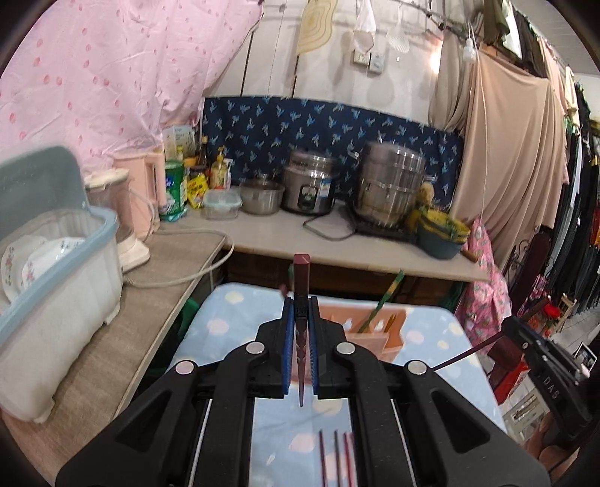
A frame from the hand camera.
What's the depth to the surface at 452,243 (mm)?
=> 750
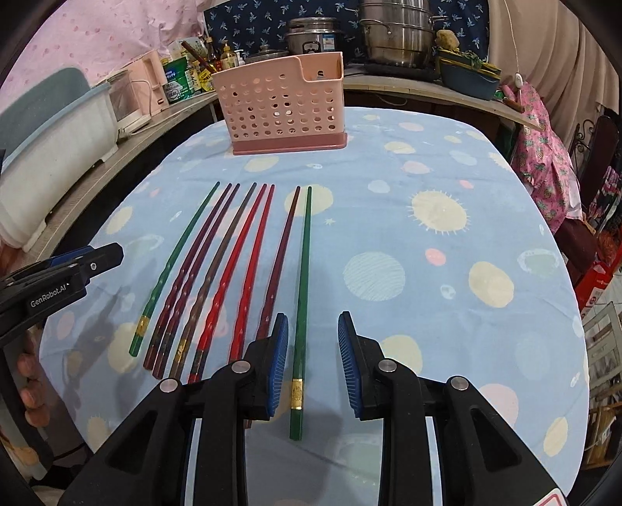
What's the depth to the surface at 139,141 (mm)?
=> 371
